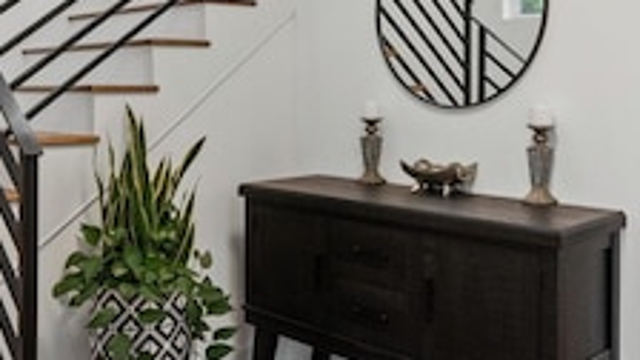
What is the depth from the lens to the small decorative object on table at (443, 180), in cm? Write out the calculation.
Edges: (400, 166), (477, 172)
Physical size parallel to the image plane ~ 27.9 cm
Apparent size = sqrt((477 - 400)**2 + (172 - 166)**2) = 77 px
Focal length ~ 790 px
Depth = focal length * physical size / apparent size = 790 * 27.9 / 77 = 286.2 cm
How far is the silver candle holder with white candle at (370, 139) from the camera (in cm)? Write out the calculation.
Edges: (371, 103), (372, 185)
Physical size parallel to the image plane ~ 32.1 cm
Apparent size = sqrt((372 - 371)**2 + (185 - 103)**2) = 82 px
Depth = focal length * physical size / apparent size = 790 * 32.1 / 82 = 309.3 cm
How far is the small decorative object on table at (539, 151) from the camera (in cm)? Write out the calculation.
Edges: (542, 109), (539, 204)
Physical size parallel to the image plane ~ 31.2 cm
Apparent size = sqrt((542 - 539)**2 + (204 - 109)**2) = 95 px
Depth = focal length * physical size / apparent size = 790 * 31.2 / 95 = 259.5 cm
